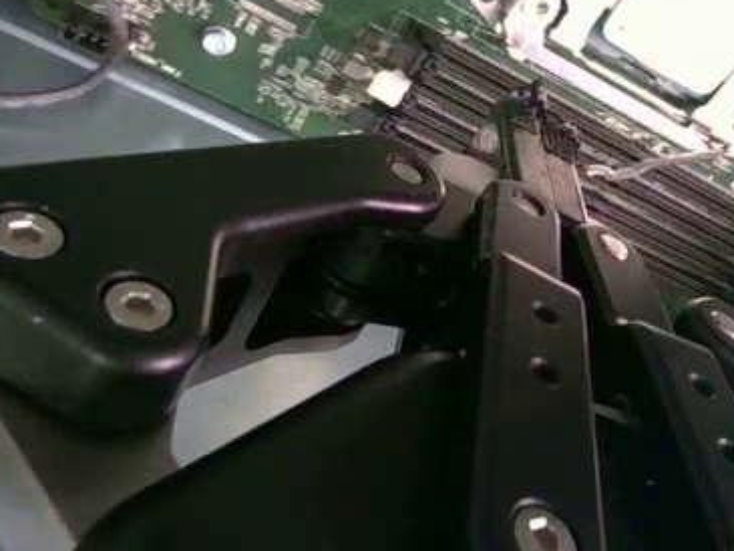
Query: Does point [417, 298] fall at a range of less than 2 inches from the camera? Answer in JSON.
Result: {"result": false}
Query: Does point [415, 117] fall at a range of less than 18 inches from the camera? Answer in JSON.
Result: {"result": true}
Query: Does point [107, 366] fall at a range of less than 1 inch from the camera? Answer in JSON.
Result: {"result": false}
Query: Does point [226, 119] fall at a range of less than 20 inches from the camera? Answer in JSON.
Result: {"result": true}
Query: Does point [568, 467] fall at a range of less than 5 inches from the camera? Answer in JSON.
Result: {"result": true}
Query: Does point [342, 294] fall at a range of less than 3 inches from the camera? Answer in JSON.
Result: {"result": false}
